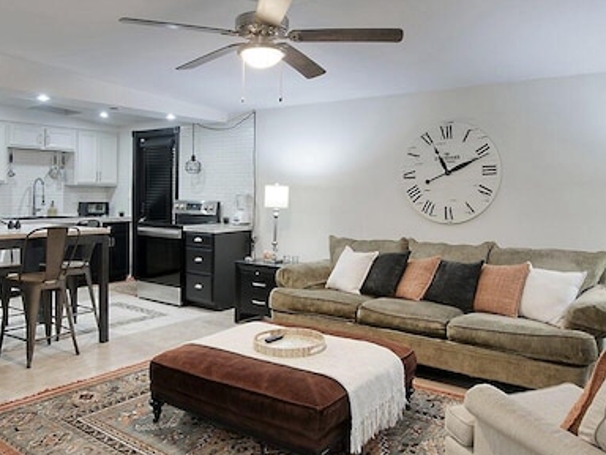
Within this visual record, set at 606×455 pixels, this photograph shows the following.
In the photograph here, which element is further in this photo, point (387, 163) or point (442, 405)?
point (387, 163)

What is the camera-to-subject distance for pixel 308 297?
14.6 feet

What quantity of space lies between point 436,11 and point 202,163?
14.2ft

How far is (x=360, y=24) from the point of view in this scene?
3.19 m

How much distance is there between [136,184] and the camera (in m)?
7.58

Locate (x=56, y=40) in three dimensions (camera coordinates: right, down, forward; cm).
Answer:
(-175, -132, 362)

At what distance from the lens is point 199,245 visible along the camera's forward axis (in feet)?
19.3

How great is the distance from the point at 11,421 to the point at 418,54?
3.49m

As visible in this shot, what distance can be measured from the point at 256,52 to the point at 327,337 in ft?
5.64

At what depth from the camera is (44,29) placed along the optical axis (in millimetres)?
3392

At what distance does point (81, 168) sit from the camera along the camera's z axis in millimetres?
7438

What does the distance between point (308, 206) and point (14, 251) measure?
349 centimetres

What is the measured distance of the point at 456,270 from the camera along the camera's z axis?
4.17m

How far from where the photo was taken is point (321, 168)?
5706 millimetres

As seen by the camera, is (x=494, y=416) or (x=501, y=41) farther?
(x=501, y=41)

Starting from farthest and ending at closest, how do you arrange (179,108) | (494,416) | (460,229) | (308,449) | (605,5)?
(179,108)
(460,229)
(605,5)
(308,449)
(494,416)

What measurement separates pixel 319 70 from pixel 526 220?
8.00 feet

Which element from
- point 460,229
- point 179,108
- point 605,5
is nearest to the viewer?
point 605,5

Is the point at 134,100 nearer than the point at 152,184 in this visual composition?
Yes

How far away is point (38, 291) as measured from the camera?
3.93 m

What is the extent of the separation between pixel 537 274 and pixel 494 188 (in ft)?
3.20

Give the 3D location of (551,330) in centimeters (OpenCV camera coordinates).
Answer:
(154, 63, 336)

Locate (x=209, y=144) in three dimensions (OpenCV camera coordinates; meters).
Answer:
(-1.21, -1.07, 6.70)
